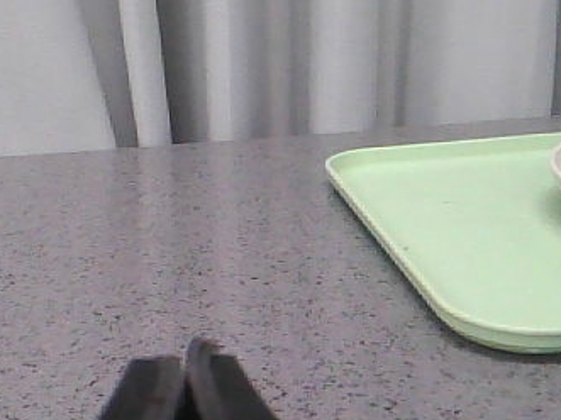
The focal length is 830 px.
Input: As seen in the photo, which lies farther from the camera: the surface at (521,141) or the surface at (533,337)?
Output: surface at (521,141)
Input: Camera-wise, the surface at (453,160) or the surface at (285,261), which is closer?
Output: surface at (285,261)
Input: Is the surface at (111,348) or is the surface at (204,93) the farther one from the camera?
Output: surface at (204,93)
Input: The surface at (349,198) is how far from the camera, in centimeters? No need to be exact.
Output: 48
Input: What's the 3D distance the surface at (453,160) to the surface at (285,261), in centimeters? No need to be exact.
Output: 20
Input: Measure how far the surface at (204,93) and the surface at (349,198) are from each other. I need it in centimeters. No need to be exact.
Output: 22
